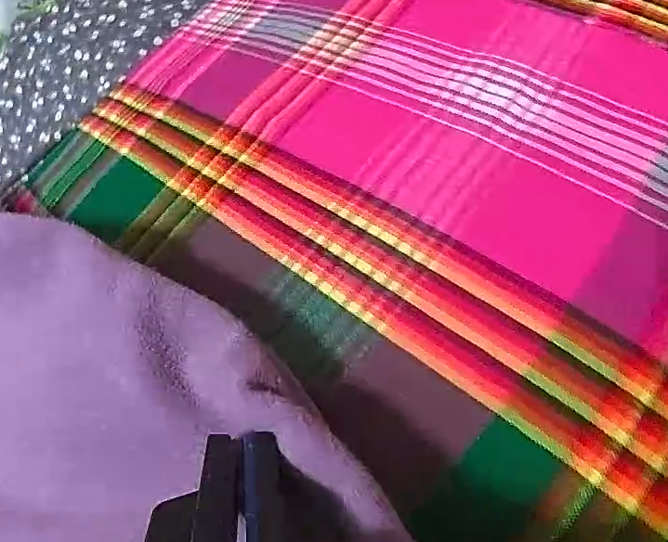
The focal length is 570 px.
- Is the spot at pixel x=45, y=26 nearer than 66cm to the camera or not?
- yep
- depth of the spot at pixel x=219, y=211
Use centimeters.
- 17.9cm
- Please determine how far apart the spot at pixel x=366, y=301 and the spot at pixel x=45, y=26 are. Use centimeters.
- 45.1cm
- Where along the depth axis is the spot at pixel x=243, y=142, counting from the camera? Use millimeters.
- 191mm
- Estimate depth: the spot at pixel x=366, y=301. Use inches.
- 5.7in
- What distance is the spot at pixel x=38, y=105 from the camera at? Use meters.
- 0.404m
